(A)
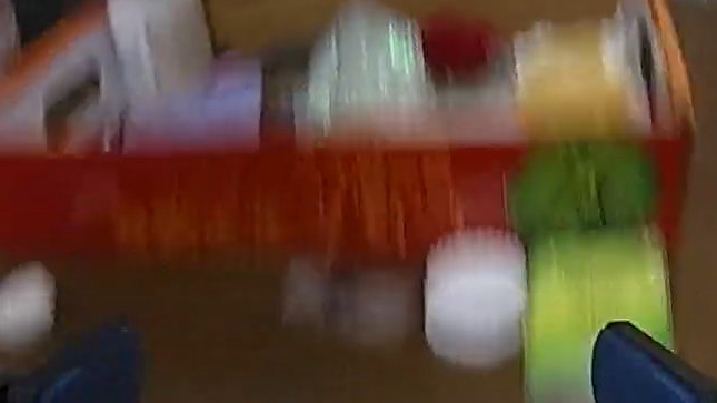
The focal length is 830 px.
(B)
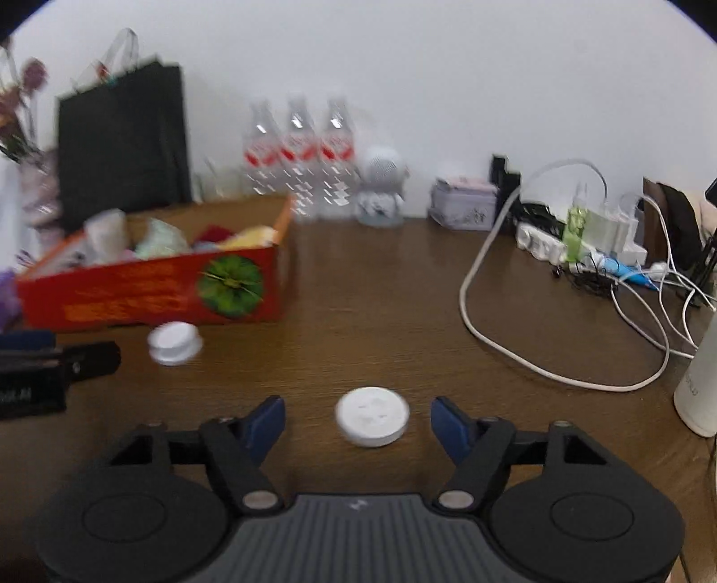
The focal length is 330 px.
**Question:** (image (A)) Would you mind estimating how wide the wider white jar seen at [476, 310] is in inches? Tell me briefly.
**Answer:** The estimated width of the wider white jar seen at [476, 310] is 1.5 inches.

